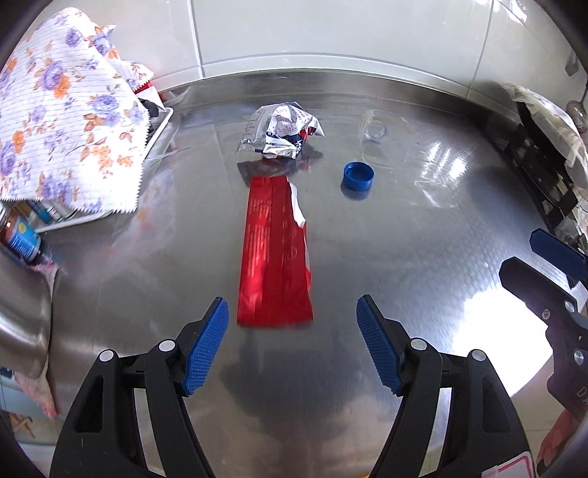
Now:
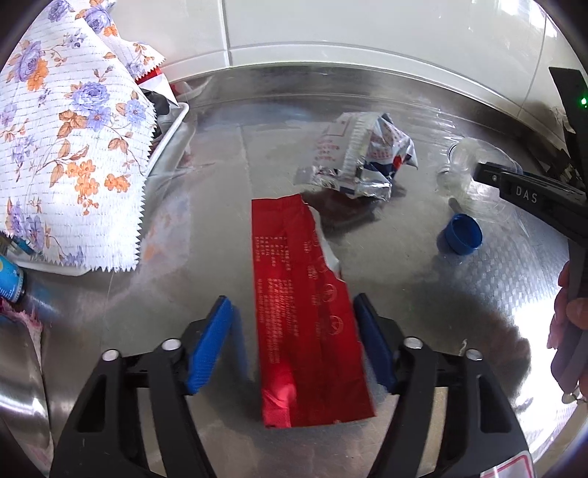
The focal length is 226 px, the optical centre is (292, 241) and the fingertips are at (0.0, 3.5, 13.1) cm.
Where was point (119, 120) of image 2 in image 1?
[126, 120]
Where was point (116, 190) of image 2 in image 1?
[124, 165]
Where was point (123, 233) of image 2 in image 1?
[128, 190]
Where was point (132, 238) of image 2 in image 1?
[134, 193]
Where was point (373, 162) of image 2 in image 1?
[286, 135]
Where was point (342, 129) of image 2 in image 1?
[257, 116]
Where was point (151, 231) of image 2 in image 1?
[146, 195]
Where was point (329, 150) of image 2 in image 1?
[249, 129]
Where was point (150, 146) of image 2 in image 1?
[146, 138]
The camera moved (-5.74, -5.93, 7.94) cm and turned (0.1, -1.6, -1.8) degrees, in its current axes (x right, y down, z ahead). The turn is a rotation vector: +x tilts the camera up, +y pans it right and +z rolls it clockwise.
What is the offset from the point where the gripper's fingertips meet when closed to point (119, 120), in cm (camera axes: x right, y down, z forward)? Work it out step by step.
Same point in image 1: (126, 120)
Lens distortion: too large to triangulate
Depth by eye ≈ 12.8 cm
Right of the camera ≈ -14.6 cm
Down from the camera ≈ -10.3 cm
Offset = (right, down, depth) - fingertips = (-14.6, -10.3, 12.8) - (0.0, 3.5, 13.1) = (-14.6, -13.8, -0.3) cm
Between the fingers? no
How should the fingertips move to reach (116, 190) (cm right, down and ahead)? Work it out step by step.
Same point in image 1: (124, 165)
Lens distortion: too large to triangulate
Depth by eye ≈ 13.7 cm
Right of the camera ≈ -14.1 cm
Down from the camera ≈ -4.1 cm
Offset = (right, down, depth) - fingertips = (-14.1, -4.1, 13.7) - (0.0, 3.5, 13.1) = (-14.1, -7.6, 0.6) cm
Between the fingers? no
